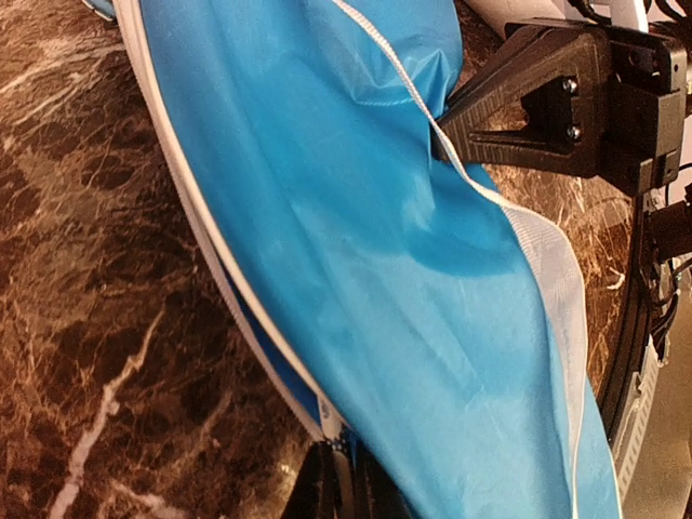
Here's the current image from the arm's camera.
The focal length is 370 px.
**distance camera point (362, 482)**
Depth: 7.7 centimetres.

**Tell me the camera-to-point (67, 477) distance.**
That's 8.3 centimetres.

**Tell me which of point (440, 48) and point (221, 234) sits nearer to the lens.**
Pretty sure it's point (221, 234).

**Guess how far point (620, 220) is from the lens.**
Around 31.6 centimetres.

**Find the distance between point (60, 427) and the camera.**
It's 8.7 centimetres away.

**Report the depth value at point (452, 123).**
The camera is 13.3 centimetres from point (452, 123).

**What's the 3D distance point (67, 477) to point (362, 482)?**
Just about 9.5 centimetres.

